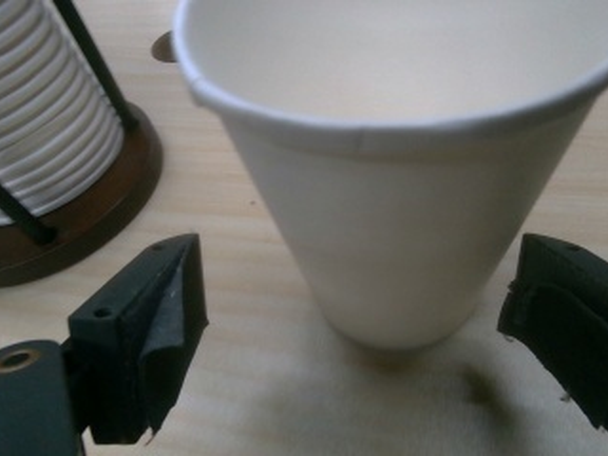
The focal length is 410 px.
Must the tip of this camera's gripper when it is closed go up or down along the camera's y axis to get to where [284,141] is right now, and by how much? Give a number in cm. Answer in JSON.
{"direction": "up", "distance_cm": 1.8}

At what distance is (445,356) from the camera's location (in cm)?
11.7

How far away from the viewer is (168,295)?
7.8 centimetres

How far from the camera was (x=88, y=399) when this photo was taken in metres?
0.064

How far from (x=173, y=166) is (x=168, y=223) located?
3.3 centimetres

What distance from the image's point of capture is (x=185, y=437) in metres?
0.116

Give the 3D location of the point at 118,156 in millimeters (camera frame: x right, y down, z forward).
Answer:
(-80, -31, 182)

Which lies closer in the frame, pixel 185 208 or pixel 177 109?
pixel 185 208

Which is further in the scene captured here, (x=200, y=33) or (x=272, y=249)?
(x=272, y=249)

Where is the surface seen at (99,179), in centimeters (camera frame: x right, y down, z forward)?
(-8.4, -2.0, 17.4)

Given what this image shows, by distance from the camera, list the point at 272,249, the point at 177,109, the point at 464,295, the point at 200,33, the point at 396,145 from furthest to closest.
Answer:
the point at 177,109 > the point at 272,249 > the point at 464,295 > the point at 200,33 > the point at 396,145

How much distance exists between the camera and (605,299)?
66 mm

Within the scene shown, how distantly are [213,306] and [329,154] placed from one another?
9.9 centimetres

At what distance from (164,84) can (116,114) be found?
0.049 meters

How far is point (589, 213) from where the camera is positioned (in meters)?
0.136

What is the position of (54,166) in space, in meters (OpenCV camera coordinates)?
(-0.094, -0.023, 0.158)

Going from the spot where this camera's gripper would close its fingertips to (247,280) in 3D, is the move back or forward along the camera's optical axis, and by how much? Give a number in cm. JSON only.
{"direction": "forward", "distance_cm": 3.1}

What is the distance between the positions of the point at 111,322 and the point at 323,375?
73 mm

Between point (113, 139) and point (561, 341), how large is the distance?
0.583 feet

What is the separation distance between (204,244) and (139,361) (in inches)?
3.56

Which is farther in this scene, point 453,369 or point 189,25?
point 453,369

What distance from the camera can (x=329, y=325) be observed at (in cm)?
12.8

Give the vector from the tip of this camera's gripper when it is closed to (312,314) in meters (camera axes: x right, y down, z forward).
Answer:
(-0.011, 0.021, 0.020)

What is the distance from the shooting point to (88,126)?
16.8 centimetres

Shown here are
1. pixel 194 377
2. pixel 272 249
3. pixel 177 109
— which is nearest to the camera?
pixel 194 377

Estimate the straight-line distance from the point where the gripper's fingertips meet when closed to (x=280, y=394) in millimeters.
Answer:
46

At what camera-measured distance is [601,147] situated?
153mm
